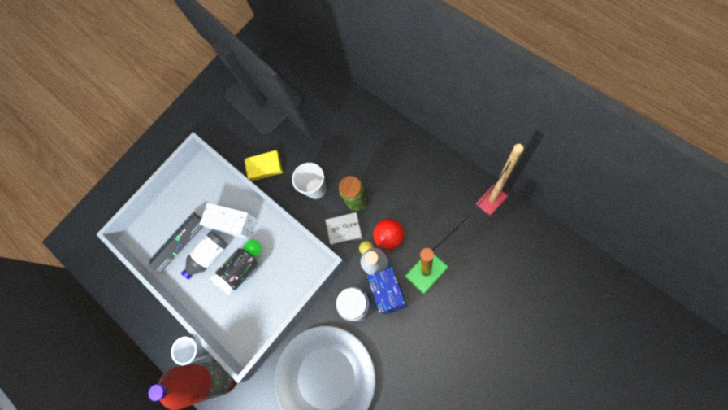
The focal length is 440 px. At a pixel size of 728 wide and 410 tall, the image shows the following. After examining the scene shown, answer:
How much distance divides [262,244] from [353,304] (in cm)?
35.1

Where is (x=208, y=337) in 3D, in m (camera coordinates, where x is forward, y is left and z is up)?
(1.193, 0.418, -0.355)

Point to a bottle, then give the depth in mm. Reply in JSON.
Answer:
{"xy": [204, 255], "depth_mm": 1226}

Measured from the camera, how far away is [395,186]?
4.177 feet

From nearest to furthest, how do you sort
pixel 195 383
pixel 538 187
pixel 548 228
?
pixel 195 383
pixel 538 187
pixel 548 228

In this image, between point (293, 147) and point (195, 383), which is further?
point (293, 147)

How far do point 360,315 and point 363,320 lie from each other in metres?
0.112

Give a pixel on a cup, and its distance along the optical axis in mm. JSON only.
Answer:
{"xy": [309, 181], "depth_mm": 1303}

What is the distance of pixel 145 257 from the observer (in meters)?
1.312

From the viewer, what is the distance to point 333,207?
128.1 cm

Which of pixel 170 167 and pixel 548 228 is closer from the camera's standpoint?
pixel 548 228

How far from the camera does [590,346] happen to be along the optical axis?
43.16 inches

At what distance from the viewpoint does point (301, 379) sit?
3.809 ft

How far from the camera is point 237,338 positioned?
3.980ft

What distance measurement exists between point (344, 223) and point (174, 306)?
513 millimetres

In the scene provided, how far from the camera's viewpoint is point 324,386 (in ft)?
3.769

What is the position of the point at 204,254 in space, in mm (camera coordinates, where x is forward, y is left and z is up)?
(1226, 441, -136)

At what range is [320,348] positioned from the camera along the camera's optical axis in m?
1.176

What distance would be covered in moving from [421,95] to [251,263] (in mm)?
624

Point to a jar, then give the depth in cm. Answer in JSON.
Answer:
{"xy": [354, 304], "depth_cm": 108.8}

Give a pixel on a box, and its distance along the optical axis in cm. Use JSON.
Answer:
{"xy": [176, 242], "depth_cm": 125.5}
